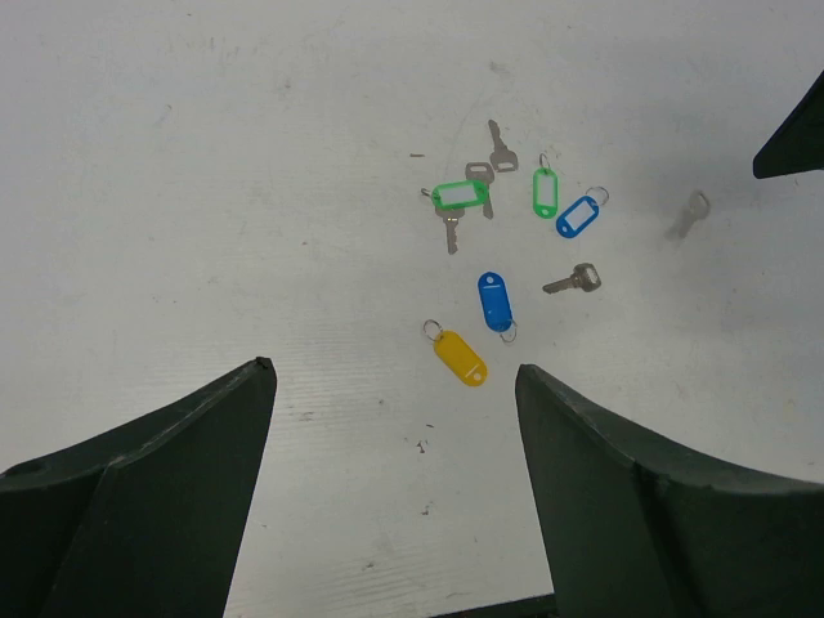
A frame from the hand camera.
> lateral offset of the thin silver key at (585, 277) from the gripper fingers?
[a] right 0.148 m
[b] left 0.148 m
a
> how far left or right do the fingers have to go to be in line with the blue tag at (582, 213)
[a] left 0.150 m
[b] right 0.150 m
b
> Determine the axial distance between the fingertips and the blue tag at (582, 213).
[a] 0.148 m
[b] 0.264 m
b
> distance left right from fingers to the yellow tag at (458, 357)?
[a] right 0.040 m
[b] left 0.040 m
a
> Estimate the distance between the camera and the thin silver key at (585, 277).
[a] 0.093 m
[b] 0.154 m
[c] 0.254 m
[d] 0.419 m
d
